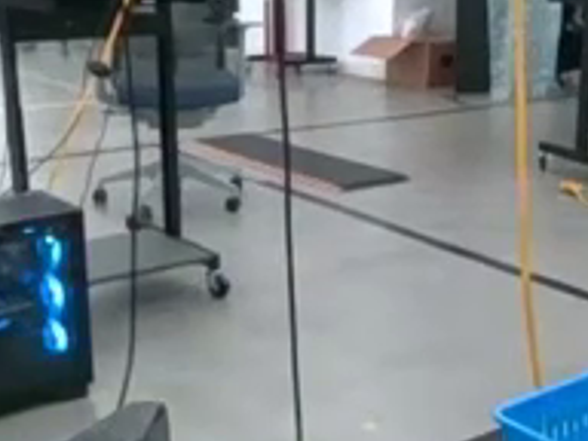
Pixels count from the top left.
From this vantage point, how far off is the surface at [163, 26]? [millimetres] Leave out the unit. 2415
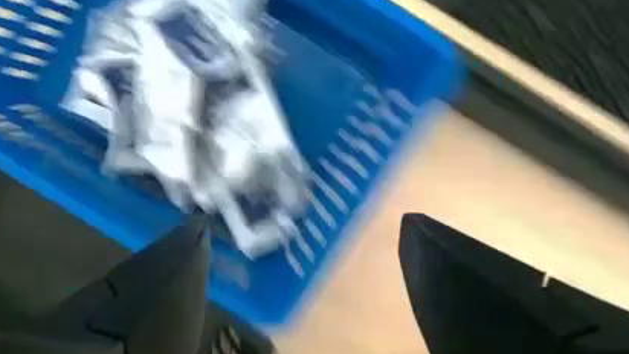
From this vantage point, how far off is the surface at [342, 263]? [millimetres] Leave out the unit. 222
